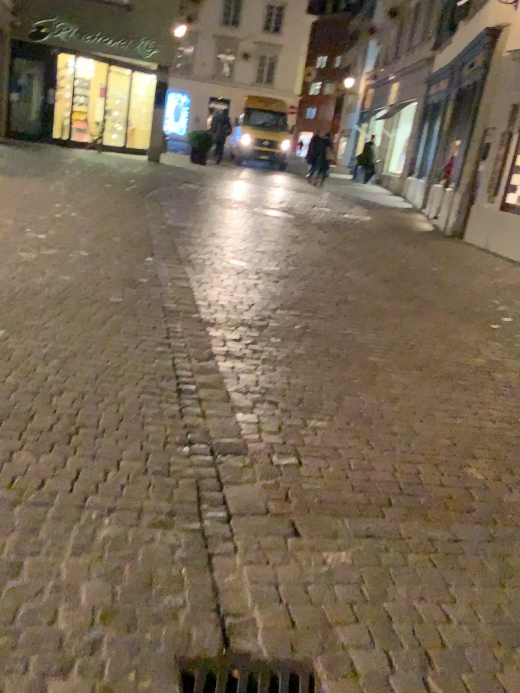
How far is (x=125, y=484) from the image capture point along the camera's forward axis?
8.92 ft

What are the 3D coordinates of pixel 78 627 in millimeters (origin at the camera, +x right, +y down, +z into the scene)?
(-487, 754, 1908)

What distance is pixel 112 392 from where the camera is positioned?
3572 millimetres

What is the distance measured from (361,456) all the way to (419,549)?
761 millimetres

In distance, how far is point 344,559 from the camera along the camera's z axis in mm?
2461

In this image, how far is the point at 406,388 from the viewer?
439 centimetres

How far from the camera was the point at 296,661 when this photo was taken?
6.41 ft

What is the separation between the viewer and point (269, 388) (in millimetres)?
4015

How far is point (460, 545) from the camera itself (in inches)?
105

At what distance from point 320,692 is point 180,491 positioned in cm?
106

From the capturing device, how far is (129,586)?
6.97 feet

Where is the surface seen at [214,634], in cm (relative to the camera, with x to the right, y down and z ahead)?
(-13, 81, 200)

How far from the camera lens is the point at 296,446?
3325mm

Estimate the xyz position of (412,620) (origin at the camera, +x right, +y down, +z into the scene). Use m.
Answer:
(0.47, 0.84, 2.19)

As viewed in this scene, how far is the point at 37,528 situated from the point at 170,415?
1.18 metres
